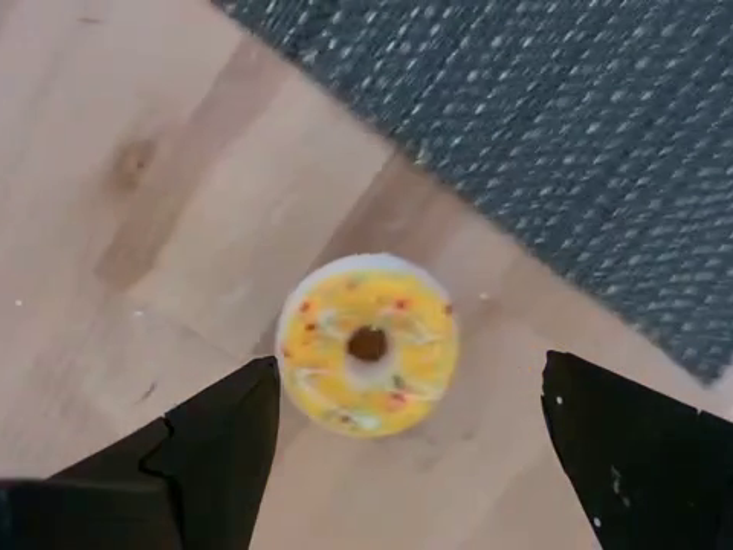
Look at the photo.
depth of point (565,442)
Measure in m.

About 0.095 meters.

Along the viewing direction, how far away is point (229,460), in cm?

It's roughly 7.6 centimeters from the lens.

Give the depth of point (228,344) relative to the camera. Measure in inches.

I'd say 6.4 inches.

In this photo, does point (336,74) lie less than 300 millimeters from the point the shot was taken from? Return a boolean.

true

